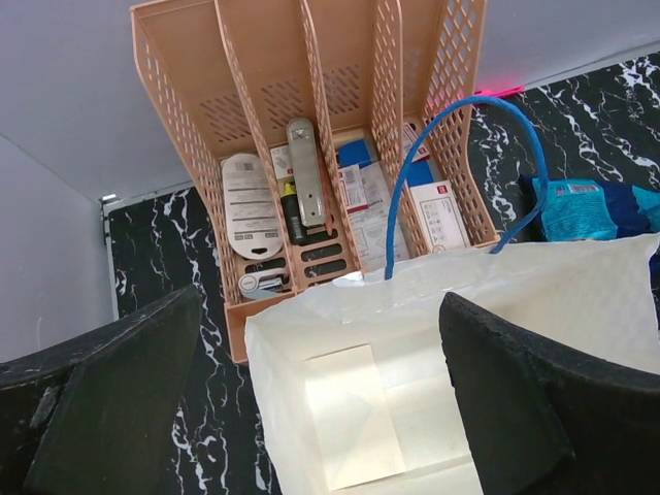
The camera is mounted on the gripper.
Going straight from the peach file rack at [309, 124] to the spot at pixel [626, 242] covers 41.6 cm.
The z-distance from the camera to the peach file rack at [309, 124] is 56.9 cm.
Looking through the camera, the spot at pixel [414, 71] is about 53.7 cm away.
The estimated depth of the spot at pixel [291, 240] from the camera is 56.5 cm.
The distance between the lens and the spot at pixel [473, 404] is 11.4 cm.
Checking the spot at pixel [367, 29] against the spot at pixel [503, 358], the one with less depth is the spot at pixel [503, 358].
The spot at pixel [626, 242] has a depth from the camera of 25.5 cm.
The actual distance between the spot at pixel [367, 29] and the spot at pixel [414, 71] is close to 10.7 cm.
